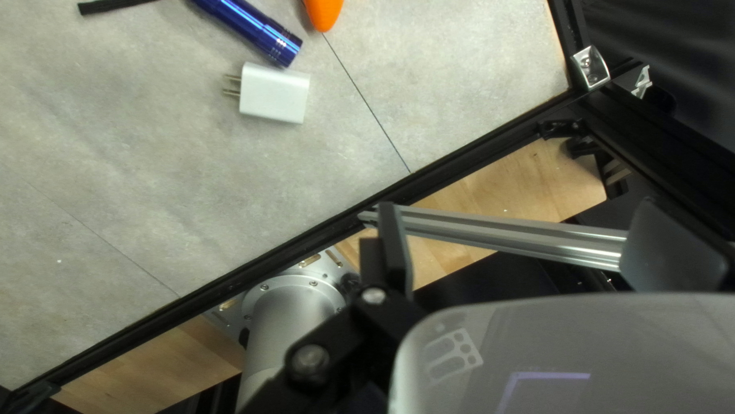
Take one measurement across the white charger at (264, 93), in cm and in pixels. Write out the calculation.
True span ≈ 3.9 cm
Endpoints: (260, 116), (269, 68)
Span in the image = sqrt((269 - 260)^2 + (116 - 68)^2) = 49 px
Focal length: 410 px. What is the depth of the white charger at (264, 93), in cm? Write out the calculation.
Distance = focal length * true span / span in the image = 410 * 3.9 / 49 = 32.6 cm
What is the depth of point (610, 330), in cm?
7.5
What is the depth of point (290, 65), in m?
0.339
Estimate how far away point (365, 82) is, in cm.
35.1
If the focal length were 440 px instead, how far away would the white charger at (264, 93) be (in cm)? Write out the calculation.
Distance = focal length * true span / span in the image = 440 * 3.9 / 49 = 35.0 cm
